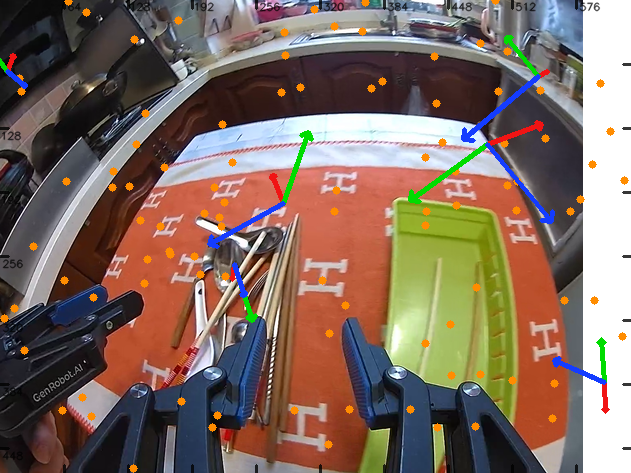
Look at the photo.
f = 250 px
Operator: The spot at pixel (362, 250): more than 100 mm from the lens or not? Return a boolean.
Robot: true
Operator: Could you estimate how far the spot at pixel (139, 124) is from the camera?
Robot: Estimated at 544 mm.
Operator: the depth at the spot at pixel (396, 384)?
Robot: Maybe 65 mm.
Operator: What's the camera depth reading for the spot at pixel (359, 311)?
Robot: Depth: 231 mm.
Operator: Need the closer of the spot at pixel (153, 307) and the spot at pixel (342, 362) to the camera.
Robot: The spot at pixel (342, 362) is closest.
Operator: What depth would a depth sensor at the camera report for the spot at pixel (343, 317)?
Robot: It's 231 mm away.
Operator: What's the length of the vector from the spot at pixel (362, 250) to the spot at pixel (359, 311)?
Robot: Straight line: 73 mm.
